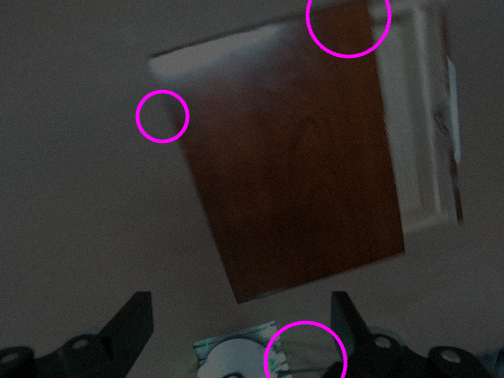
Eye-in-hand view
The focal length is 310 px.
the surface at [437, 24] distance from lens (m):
0.388
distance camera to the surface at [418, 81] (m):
0.438
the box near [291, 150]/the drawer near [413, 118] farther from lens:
drawer
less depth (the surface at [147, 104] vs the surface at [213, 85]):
surface at [213, 85]
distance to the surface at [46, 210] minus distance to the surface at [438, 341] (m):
-0.196
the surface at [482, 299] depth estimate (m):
0.747
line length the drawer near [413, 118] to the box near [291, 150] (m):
0.232
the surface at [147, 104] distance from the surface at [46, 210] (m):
0.284
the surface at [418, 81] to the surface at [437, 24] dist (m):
0.075
